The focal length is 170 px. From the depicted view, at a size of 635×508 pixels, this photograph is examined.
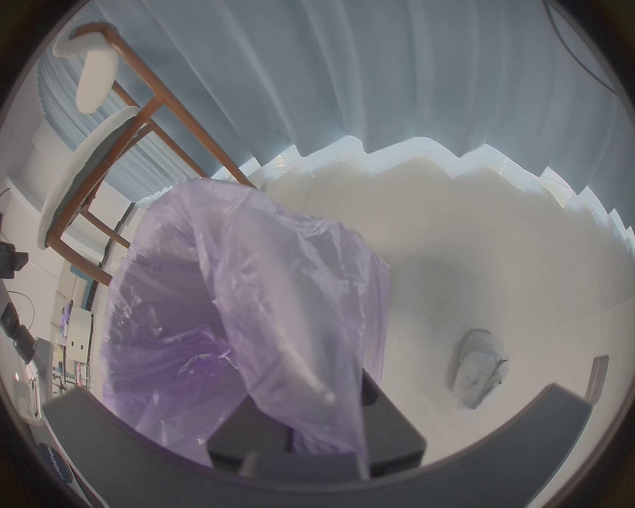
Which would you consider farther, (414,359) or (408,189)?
(408,189)

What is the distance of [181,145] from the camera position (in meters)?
0.50

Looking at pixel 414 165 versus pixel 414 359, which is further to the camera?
pixel 414 165

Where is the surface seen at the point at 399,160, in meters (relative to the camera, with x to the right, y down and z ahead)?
(0.221, -0.252, 0.396)

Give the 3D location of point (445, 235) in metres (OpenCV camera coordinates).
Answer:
(0.242, -0.036, 0.277)

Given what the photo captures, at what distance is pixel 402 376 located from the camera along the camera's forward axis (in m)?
0.21

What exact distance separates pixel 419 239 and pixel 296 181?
378 mm

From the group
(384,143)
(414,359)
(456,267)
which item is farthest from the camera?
(384,143)

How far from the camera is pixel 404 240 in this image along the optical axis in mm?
303

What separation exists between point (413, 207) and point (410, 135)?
8.71 inches

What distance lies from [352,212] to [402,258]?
14.9cm

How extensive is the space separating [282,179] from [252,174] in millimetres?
184

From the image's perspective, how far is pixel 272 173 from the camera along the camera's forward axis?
566 millimetres

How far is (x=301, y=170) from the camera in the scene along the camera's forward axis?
0.51 metres

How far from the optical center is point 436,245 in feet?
0.91

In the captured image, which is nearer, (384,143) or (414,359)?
(414,359)

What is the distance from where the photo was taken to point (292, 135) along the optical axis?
1.365 ft

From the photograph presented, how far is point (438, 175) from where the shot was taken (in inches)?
13.19

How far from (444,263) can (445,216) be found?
0.341ft

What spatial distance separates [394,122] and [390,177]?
13.7cm

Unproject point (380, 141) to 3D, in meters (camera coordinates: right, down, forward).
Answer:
(0.155, -0.278, 0.361)

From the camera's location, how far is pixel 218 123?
460 millimetres

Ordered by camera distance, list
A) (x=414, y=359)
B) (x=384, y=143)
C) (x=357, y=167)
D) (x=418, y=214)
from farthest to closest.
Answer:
(x=357, y=167), (x=384, y=143), (x=418, y=214), (x=414, y=359)
